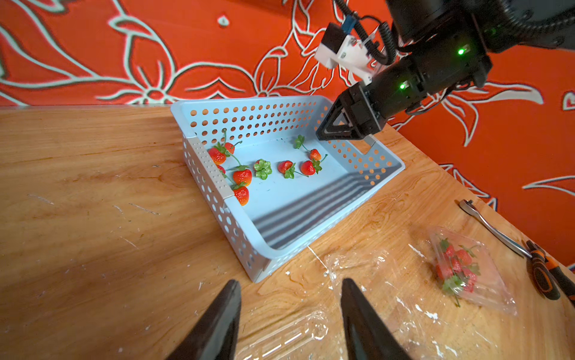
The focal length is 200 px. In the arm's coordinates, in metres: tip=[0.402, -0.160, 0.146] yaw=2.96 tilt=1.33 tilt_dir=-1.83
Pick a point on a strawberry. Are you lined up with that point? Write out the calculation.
Strawberry: at (462, 254)
Spot straight below the gripper: (245, 348)
Gap right in the image: about 0.304 m
Gap up in the image: about 0.116 m
Image right, in the arm's axes = (cos(yaw), sin(yaw)) = (cos(2.96), sin(2.96)) = (-0.984, 0.181)
Image up, in the arm's axes = (-sin(yaw), cos(yaw)) = (-0.181, -0.984)
Move = gap right * image right + gap up * image up = 0.304 * (-0.984, 0.181) + 0.116 * (-0.181, -0.984) = (-0.320, -0.059) m
New position = tip + move = (0.402, -0.160) + (-0.320, -0.059) = (0.082, -0.219) m
Distance to move = sqrt((-0.320)^2 + (-0.059)^2) = 0.325 m
Lined up (within 0.02 m)? 0.325 >= 0.02, so no
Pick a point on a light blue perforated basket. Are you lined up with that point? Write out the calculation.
Light blue perforated basket: at (292, 209)
Spot straight below the gripper: (245, 348)
Gap right in the image: about 0.041 m
Gap up in the image: about 0.152 m
Image right, in the arm's axes = (cos(yaw), sin(yaw)) = (cos(2.96), sin(2.96)) = (-0.984, 0.181)
Image up, in the arm's axes = (-sin(yaw), cos(yaw)) = (-0.181, -0.984)
Move = gap right * image right + gap up * image up = 0.041 * (-0.984, 0.181) + 0.152 * (-0.181, -0.984) = (-0.068, -0.142) m
New position = tip + move = (0.402, -0.160) + (-0.068, -0.142) = (0.334, -0.302) m
Distance to move = sqrt((-0.068)^2 + (-0.142)^2) = 0.157 m
Lined up (within 0.02 m)? 0.157 >= 0.02, so no
